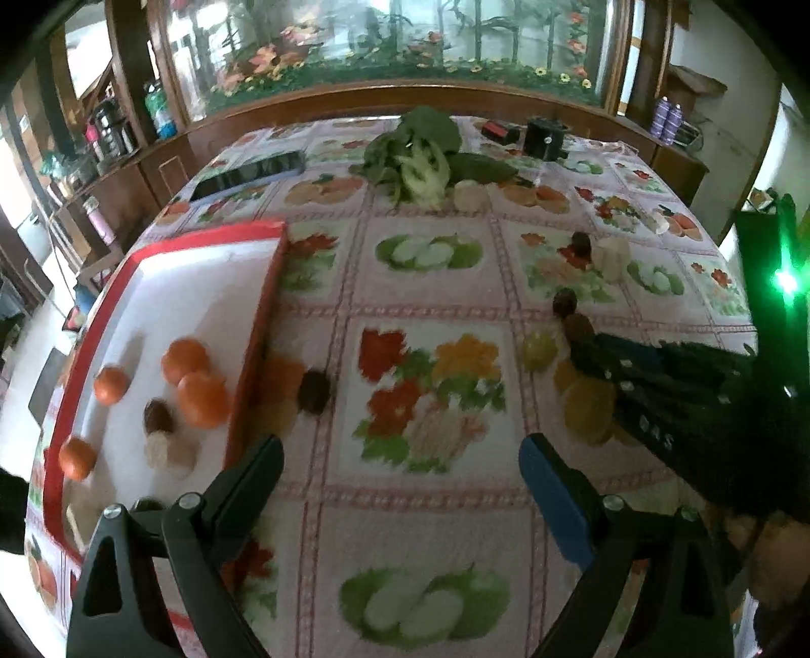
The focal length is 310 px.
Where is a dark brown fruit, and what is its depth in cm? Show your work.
Pixel: (316, 387)
Edge pixels: (307, 412), (321, 370)
Size in pixels = sqrt((321 - 307)^2 + (412 - 370)^2) = 44 px
Actual size ≈ 2.5 cm
Depth = focal length * actual size / size in pixels = 310 * 2.5 / 44 = 17.6 cm
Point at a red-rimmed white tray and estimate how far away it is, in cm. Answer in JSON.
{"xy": [206, 286], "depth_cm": 23.2}
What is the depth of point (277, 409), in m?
0.18
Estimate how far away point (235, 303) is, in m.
0.22
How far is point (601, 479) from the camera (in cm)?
14.5
